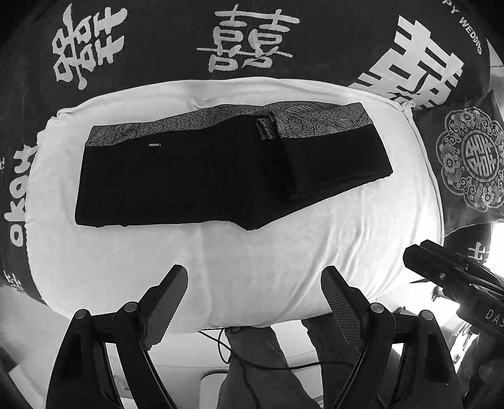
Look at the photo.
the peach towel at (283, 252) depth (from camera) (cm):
30.4
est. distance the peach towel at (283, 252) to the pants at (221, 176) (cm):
15.4
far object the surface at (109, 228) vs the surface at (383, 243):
surface at (383, 243)
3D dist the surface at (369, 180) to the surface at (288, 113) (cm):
18.7
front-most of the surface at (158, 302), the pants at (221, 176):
surface at (158, 302)
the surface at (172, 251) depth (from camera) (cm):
29.4
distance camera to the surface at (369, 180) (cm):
30.7
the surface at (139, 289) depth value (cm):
27.5
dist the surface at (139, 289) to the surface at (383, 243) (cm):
47.1
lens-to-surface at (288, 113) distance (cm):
29.0
